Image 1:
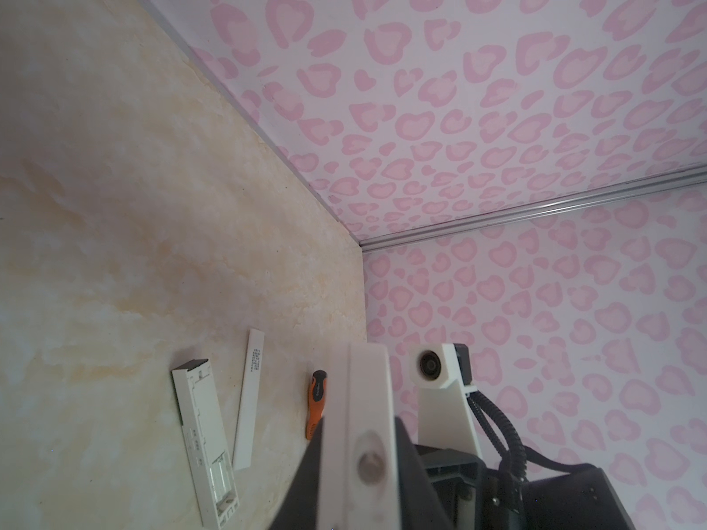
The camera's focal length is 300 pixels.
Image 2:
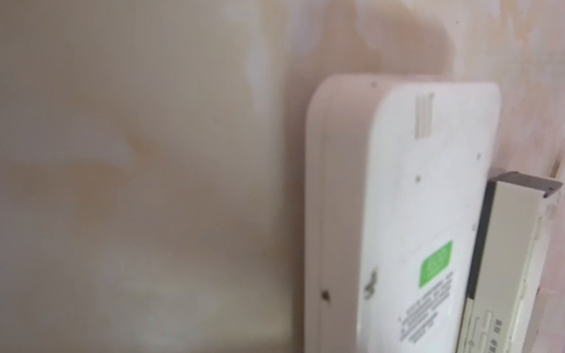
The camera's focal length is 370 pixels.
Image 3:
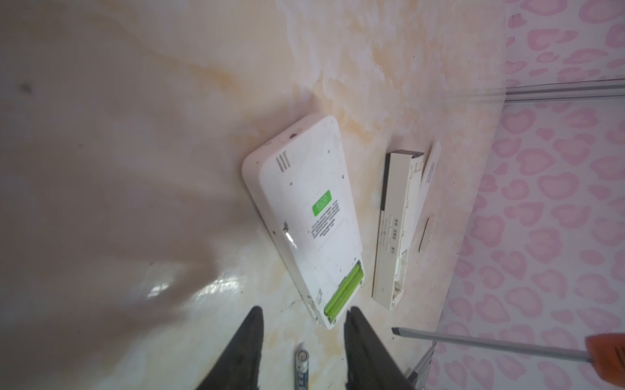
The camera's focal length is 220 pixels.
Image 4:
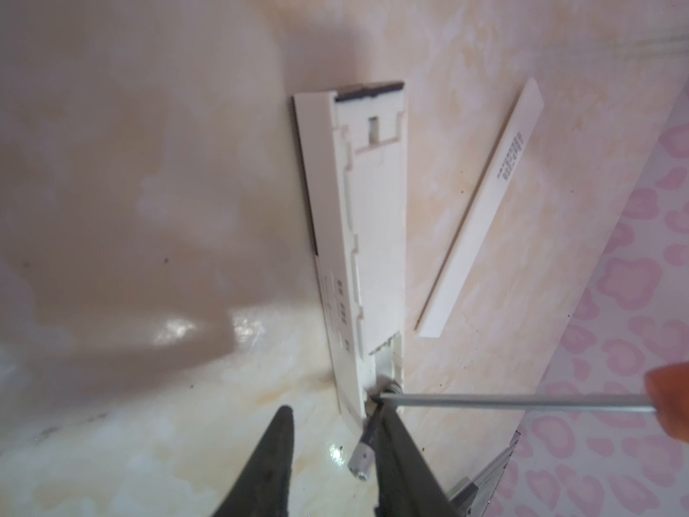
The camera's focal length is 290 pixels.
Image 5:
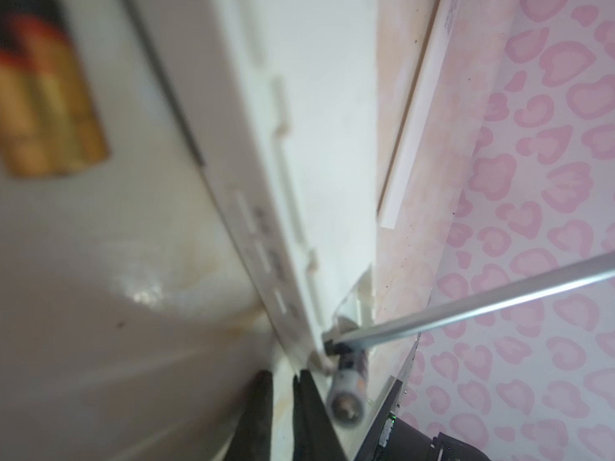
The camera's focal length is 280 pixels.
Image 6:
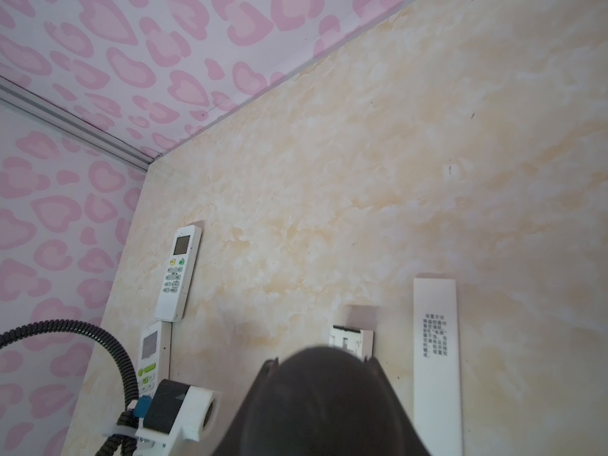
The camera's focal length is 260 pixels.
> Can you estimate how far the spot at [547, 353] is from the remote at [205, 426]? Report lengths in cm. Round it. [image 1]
78
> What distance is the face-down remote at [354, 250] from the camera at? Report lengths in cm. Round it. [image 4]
9
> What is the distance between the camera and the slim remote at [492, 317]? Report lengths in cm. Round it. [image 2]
14
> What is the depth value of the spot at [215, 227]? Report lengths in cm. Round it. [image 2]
7
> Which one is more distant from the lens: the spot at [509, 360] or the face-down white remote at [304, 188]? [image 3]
spot at [509, 360]
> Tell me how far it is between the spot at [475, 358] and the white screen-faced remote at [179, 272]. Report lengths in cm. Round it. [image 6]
36
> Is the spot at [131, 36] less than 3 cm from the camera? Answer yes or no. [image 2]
no
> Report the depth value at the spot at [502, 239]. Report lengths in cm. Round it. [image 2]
13
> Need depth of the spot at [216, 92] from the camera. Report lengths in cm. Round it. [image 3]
9
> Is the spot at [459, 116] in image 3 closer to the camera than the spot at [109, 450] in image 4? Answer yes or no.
no
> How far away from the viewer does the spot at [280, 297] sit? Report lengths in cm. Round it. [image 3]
14
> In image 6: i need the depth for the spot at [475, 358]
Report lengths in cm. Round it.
16
